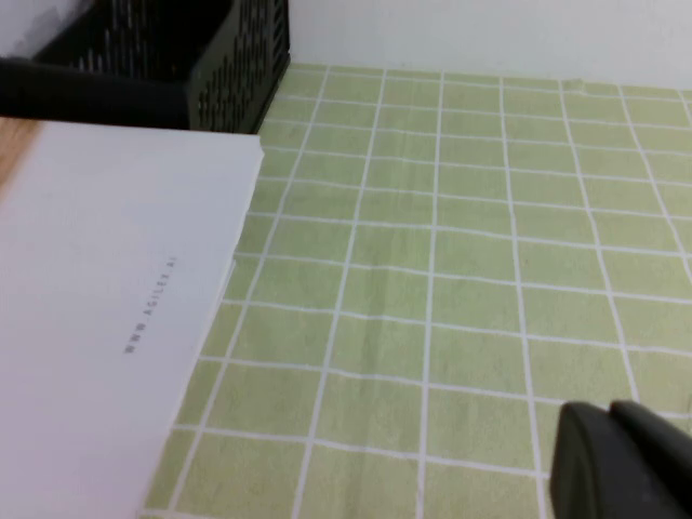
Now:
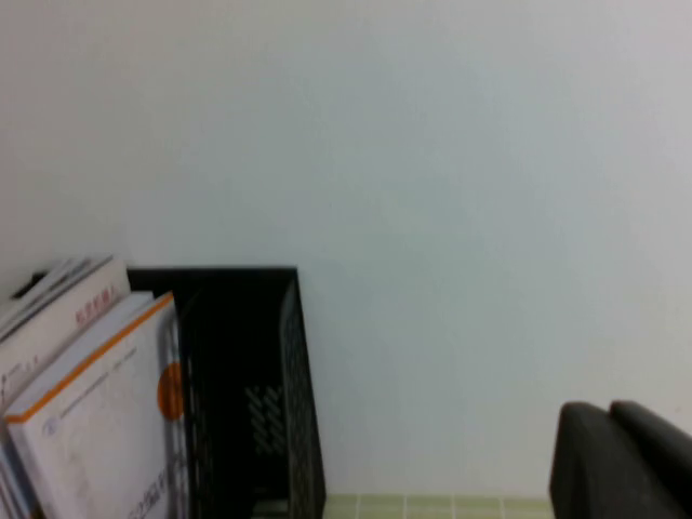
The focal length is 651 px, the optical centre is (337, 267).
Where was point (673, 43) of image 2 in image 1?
out of view
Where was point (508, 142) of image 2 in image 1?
out of view
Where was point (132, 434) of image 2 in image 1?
out of view
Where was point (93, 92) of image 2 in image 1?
out of view
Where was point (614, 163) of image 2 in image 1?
out of view
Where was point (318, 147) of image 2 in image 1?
out of view
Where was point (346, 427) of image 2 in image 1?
out of view
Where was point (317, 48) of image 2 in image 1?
out of view
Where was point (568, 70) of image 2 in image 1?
out of view
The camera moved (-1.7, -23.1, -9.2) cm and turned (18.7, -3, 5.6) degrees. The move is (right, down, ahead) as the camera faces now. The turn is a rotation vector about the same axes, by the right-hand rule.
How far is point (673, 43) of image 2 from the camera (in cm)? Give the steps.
Same point in image 1: out of view, so can't triangulate
Estimated depth ≈ 46.2 cm
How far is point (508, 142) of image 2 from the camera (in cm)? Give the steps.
Same point in image 1: out of view, so can't triangulate
Estimated depth ≈ 50.5 cm
